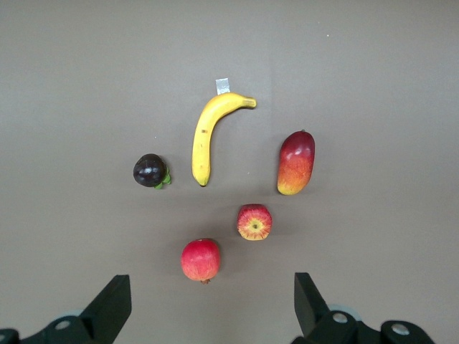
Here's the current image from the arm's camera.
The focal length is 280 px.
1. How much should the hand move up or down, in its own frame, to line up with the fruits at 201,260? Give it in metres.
Down by 0.125m.
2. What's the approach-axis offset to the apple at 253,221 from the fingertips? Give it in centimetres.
Roughly 33.4cm.
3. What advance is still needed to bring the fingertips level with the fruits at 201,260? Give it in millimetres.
Roughly 337mm.
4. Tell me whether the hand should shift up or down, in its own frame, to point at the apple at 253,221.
Down.
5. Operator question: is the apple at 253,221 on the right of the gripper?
Yes.
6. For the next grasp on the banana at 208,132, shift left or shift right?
Left.
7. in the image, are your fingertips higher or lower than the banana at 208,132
Lower.
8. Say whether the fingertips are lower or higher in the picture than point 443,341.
Higher.
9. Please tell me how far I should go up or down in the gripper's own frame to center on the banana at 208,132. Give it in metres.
Up by 0.109m.
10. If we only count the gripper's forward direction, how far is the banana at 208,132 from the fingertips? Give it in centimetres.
Roughly 35.5cm.
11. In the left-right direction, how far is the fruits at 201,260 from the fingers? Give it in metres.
Left by 0.047m.
